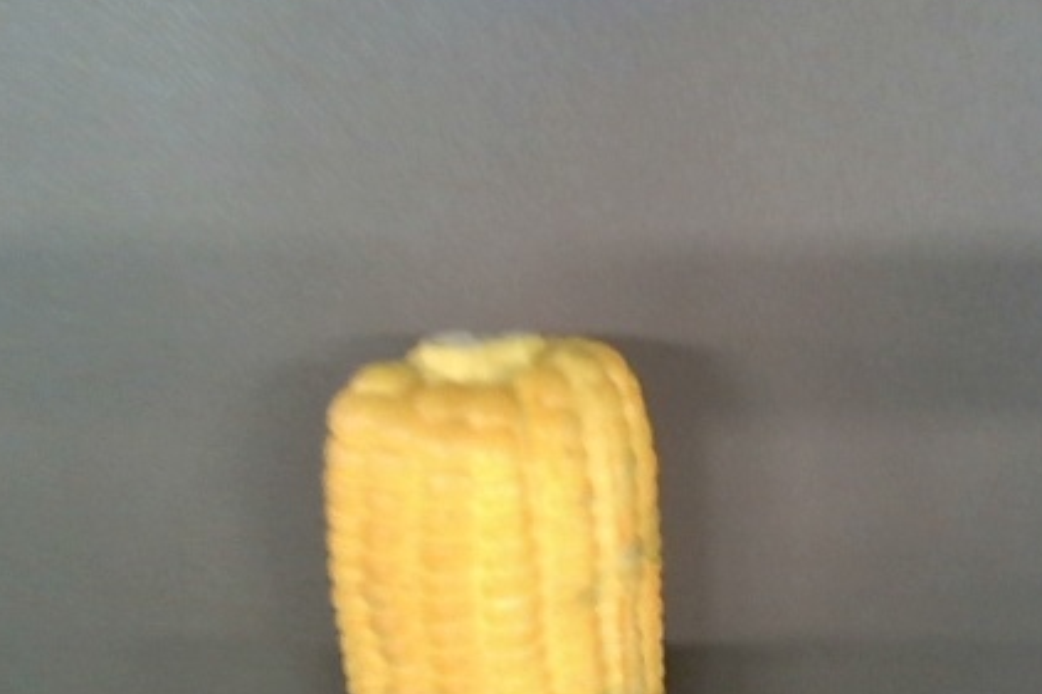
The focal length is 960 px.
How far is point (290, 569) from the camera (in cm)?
17.4
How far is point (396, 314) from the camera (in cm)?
16.2
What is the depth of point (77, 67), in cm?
15.2
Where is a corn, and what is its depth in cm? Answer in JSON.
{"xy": [500, 596], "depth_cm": 12.8}
